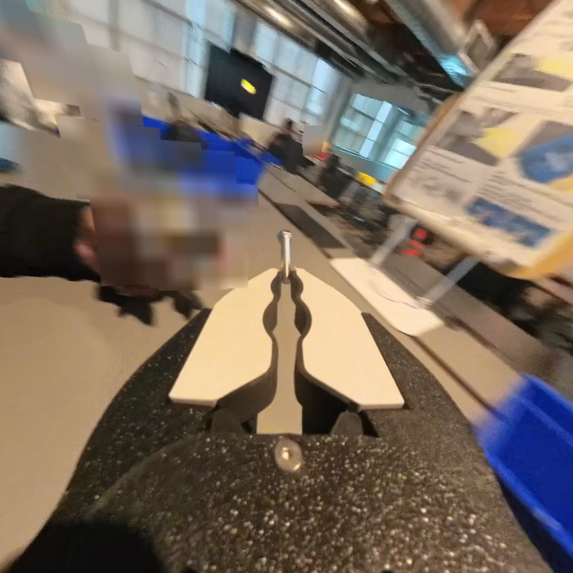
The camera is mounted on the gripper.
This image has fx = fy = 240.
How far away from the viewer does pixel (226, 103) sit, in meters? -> 4.706 m.
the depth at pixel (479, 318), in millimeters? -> Somewhere near 1685 mm.
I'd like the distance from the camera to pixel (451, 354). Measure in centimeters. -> Depth: 42.4 cm.
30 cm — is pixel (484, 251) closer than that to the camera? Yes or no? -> no
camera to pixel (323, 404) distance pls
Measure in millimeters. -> It's 69 mm away.
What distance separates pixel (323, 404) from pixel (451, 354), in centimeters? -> It comes to 45.9 cm.
